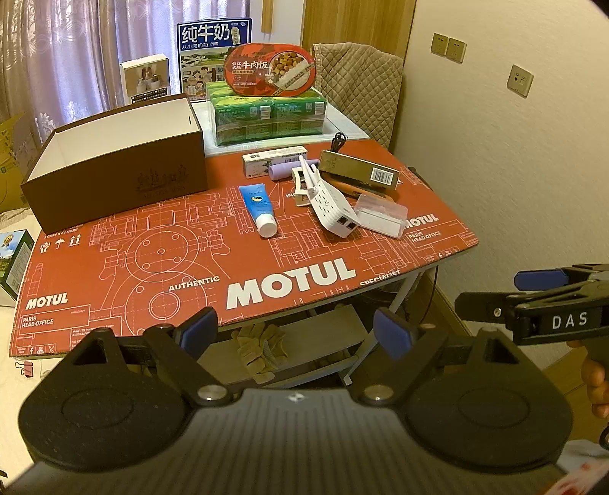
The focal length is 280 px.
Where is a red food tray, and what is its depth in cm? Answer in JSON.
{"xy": [270, 68], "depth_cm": 56.2}
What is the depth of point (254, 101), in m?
0.579
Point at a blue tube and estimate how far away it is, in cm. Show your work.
Pixel: (259, 205)
Opposite edges: (249, 214), (272, 205)
Apparent span = √((272 - 249)² + (214 - 205)²) = 25 px
Real span ≈ 3.9 cm
Distance from the camera = focal length · real span / apparent span = 280 · 3.9 / 25 = 43.7 cm
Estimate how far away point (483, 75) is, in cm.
70.8
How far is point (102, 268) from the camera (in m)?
0.348
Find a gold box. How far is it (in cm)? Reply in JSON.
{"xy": [359, 169], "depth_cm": 47.7}
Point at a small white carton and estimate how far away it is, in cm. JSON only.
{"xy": [274, 160], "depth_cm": 52.5}
